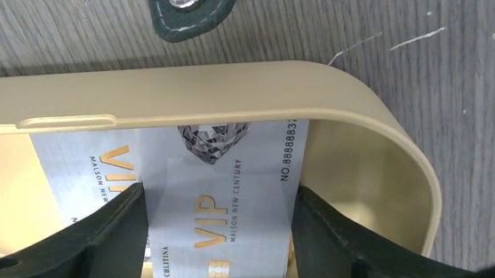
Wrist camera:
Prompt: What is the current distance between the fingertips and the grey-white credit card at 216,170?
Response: About 2 cm.

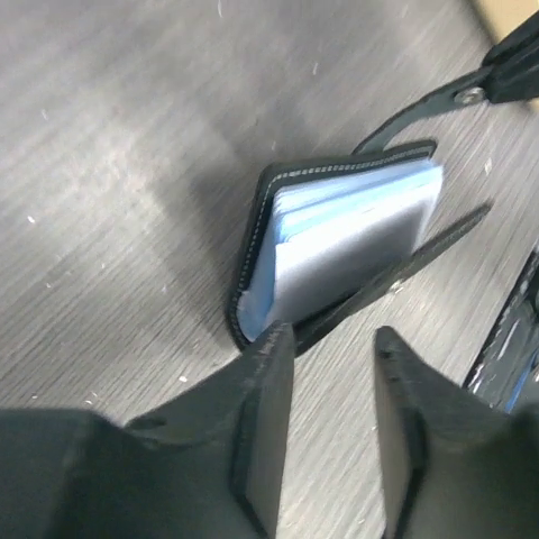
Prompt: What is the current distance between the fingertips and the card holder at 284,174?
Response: About 5 cm.

